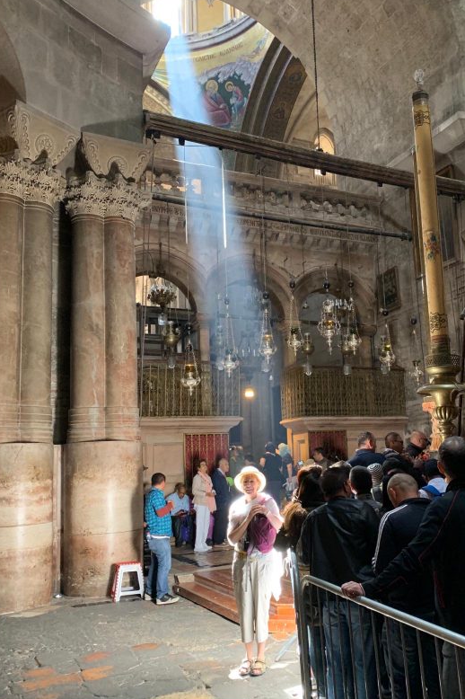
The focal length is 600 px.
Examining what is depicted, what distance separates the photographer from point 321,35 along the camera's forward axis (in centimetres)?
1521

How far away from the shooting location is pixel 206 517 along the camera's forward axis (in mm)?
10499

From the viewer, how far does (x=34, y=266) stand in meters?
6.71

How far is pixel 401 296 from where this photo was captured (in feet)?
48.4

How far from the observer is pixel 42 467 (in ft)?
20.7

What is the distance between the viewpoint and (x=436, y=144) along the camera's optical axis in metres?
13.3

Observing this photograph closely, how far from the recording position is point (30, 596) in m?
6.02

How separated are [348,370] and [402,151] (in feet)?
18.0

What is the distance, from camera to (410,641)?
2.92 m

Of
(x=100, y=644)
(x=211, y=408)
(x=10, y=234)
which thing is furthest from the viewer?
(x=211, y=408)

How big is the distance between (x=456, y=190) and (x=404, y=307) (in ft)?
10.1

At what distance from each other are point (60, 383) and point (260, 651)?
4134 mm

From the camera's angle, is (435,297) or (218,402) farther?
(218,402)

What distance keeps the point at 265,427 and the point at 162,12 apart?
59.5 feet

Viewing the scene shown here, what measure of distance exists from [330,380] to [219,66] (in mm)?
14608

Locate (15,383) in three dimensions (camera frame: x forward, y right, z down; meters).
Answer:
(6.40, -2.32, 0.36)

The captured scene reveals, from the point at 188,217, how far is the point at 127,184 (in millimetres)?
6229

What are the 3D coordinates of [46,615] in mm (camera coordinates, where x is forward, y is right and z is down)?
(5742, -1791, 2559)

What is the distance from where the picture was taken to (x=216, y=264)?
14054mm

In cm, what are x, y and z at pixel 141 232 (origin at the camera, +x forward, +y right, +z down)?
(1339, -204, -263)

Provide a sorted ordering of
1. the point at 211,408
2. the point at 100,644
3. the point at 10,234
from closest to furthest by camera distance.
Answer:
the point at 100,644 → the point at 10,234 → the point at 211,408

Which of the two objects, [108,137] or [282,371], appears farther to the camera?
[282,371]

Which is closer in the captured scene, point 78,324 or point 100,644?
point 100,644
